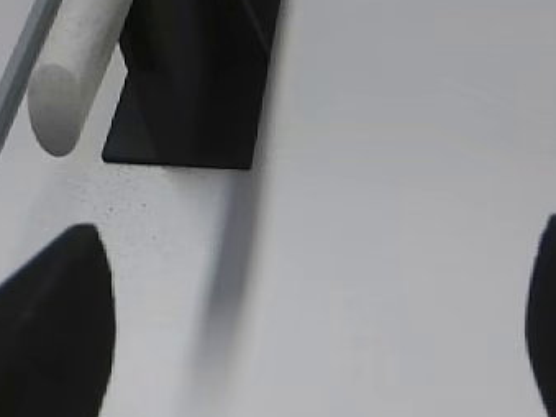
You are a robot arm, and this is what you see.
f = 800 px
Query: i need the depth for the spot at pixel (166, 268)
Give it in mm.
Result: ~389 millimeters
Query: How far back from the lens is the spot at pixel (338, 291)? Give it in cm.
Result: ~37.6 centimeters
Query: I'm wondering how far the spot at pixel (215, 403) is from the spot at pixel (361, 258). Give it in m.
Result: ~0.092 meters
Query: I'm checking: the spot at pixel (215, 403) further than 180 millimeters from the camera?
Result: yep
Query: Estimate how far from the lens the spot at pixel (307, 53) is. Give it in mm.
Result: ~451 millimeters
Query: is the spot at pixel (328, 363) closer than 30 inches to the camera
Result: yep
